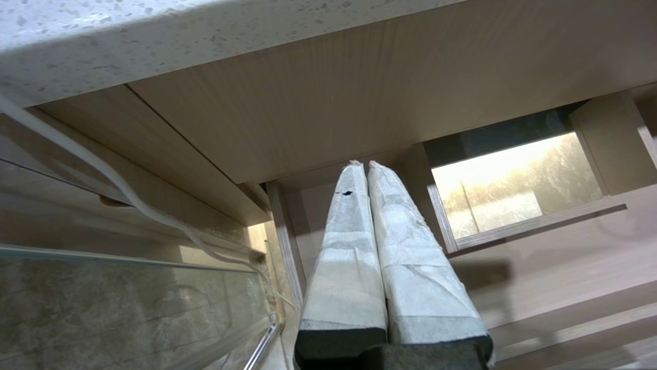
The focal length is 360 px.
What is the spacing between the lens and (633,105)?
1.948ft

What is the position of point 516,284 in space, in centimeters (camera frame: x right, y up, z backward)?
(35.5, -18.7, -65.2)

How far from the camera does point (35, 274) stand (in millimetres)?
891

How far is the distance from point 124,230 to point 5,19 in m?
0.240

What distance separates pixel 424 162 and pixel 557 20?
324 millimetres

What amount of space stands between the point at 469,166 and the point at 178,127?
61.3cm

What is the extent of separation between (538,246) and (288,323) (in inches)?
23.38

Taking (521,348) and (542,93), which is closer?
(542,93)

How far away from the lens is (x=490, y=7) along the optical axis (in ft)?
0.766

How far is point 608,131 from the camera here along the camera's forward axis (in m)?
0.642

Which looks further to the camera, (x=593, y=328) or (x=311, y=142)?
(x=593, y=328)

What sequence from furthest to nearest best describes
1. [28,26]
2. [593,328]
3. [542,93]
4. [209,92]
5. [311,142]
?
[593,328] → [542,93] → [311,142] → [209,92] → [28,26]

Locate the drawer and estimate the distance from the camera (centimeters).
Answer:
[560, 263], 66.2 centimeters

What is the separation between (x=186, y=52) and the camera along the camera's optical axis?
16.7 cm

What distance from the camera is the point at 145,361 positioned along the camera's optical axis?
824 mm

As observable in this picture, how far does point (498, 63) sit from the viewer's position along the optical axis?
32.6 centimetres

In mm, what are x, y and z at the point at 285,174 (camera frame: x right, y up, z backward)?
(-60, 15, -478)

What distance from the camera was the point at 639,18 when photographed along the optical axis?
0.321 metres
